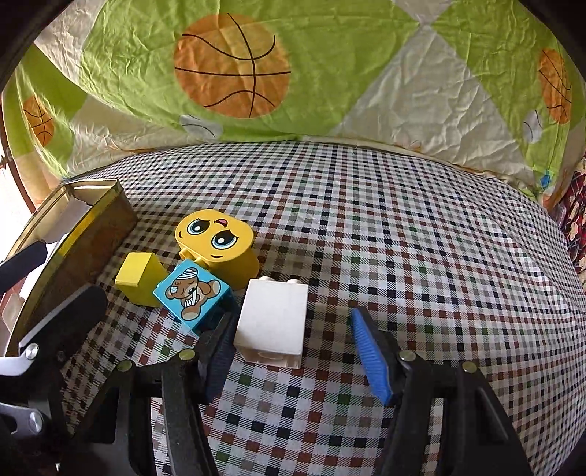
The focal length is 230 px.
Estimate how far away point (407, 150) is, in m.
0.278
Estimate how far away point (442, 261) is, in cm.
16.0
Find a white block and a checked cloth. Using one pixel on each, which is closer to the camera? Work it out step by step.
White block: pixel (271, 324), depth ~ 9.9 cm
Checked cloth: pixel (456, 265), depth ~ 15.8 cm
Comparison: 9.9 < 15.8
Closer: white block
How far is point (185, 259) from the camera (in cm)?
12.5
